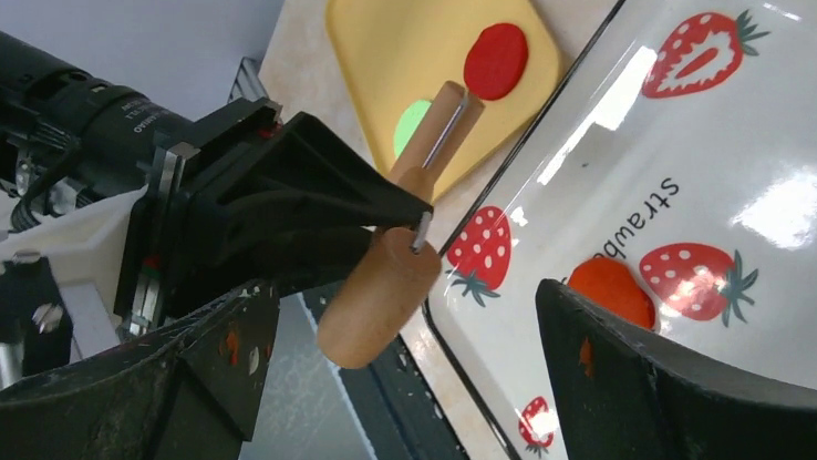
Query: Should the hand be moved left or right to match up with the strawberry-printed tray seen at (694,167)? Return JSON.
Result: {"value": "right"}
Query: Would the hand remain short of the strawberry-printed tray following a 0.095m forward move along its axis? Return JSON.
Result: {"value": true}
